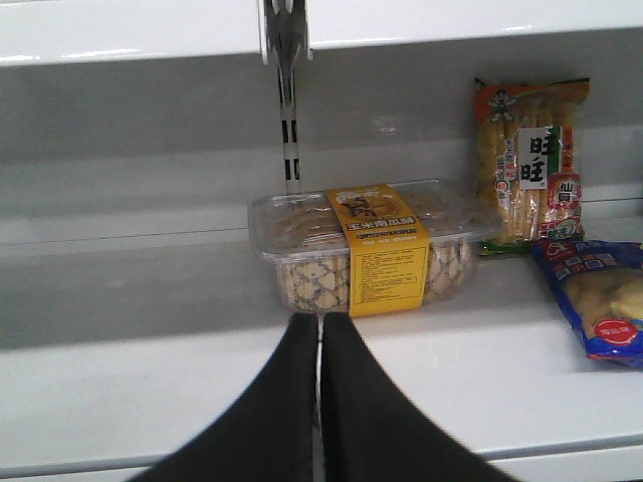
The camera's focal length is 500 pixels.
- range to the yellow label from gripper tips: 33.6 cm
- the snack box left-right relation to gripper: left
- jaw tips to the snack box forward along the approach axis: 35.3 cm
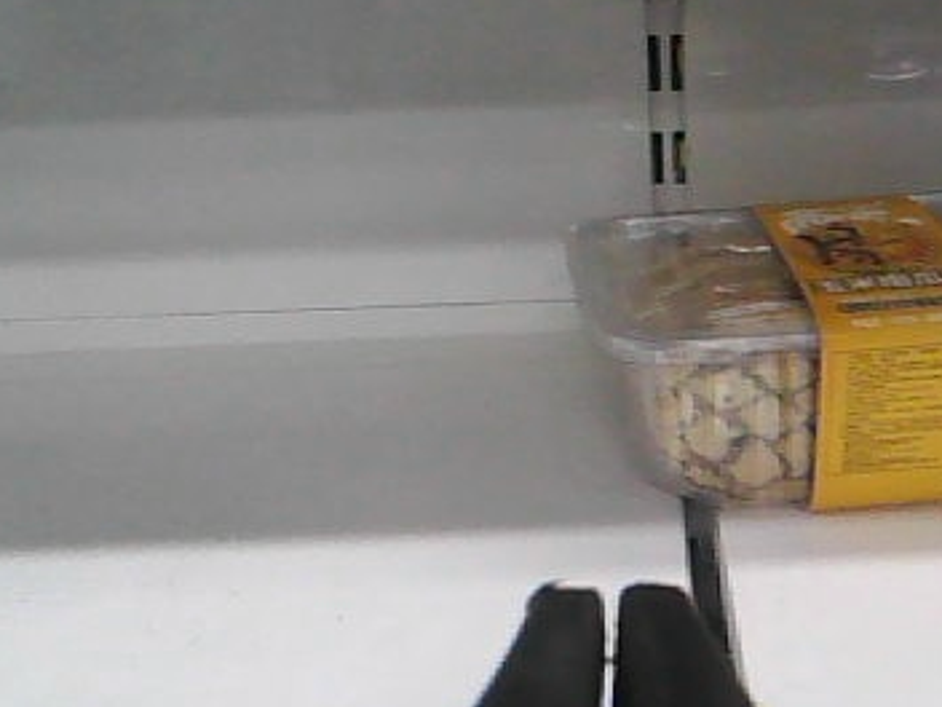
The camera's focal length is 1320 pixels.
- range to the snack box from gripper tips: 40.2 cm
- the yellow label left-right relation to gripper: right
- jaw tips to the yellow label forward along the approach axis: 36.3 cm
